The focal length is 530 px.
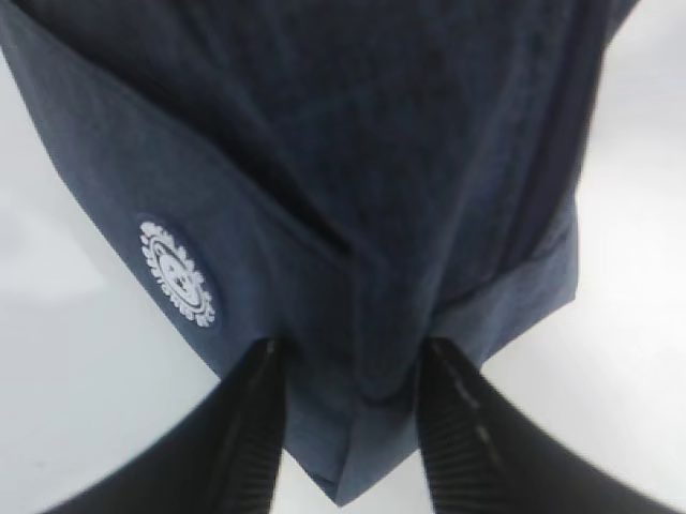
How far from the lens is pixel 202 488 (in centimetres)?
6.6

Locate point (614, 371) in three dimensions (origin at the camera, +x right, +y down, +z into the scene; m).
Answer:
(0.126, 0.061, 0.246)

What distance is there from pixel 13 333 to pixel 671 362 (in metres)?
0.316

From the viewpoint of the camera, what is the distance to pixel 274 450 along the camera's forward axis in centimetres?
10.7

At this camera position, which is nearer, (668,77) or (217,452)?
(217,452)

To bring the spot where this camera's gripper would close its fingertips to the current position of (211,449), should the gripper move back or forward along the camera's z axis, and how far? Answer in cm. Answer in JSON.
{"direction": "back", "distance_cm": 4.5}

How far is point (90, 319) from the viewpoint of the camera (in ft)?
0.871

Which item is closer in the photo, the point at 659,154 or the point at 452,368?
the point at 452,368

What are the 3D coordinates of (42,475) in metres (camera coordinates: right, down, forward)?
(-0.135, 0.106, 0.238)

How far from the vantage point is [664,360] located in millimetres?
247

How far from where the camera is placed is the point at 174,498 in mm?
64

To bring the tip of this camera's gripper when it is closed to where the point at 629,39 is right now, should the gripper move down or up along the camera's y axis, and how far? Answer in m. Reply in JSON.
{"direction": "up", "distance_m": 0.152}

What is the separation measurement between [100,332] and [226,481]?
0.721 ft

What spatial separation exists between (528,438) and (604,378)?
0.636 ft

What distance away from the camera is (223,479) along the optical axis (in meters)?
0.069

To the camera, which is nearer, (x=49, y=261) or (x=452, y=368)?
(x=452, y=368)

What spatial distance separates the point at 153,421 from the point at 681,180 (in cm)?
29.2

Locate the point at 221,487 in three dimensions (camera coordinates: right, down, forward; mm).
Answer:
(-15, 32, 68)

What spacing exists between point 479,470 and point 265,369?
44 millimetres

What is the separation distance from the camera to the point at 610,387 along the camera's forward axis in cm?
24.3

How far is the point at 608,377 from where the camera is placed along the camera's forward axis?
0.245 metres

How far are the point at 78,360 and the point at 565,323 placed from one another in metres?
0.236

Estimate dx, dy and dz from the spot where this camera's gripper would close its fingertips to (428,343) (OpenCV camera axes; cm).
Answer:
(1.6, -0.9, -0.7)

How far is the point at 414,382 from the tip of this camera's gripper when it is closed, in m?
0.014

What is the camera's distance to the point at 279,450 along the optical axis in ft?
0.364
